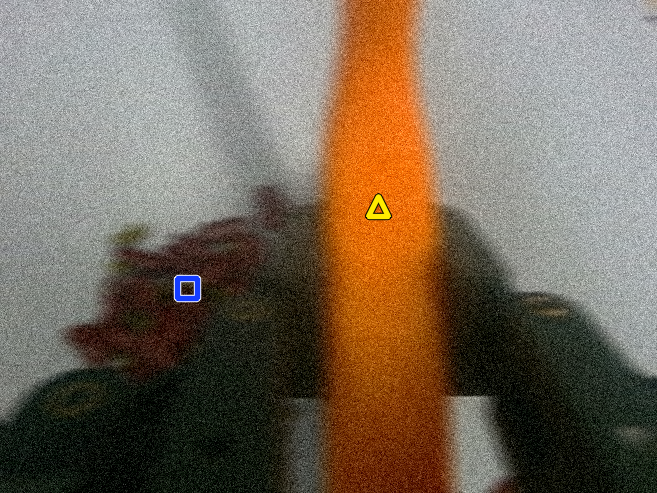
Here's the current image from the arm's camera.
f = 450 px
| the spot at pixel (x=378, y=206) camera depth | 7.7 centimetres |
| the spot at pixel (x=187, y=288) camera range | 13.6 centimetres |
